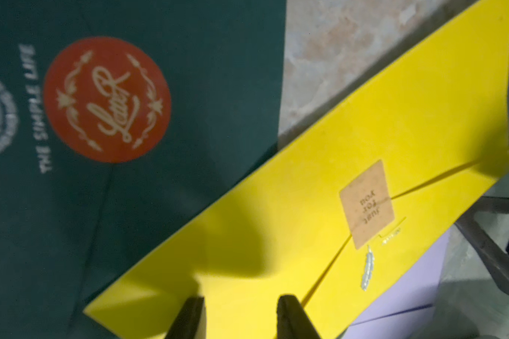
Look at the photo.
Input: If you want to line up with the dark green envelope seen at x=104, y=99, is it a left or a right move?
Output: left
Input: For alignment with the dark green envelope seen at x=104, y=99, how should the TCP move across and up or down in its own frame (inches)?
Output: 1.5 left and 2.8 up
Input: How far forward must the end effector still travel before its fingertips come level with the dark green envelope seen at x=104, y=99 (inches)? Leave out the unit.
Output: 0.2
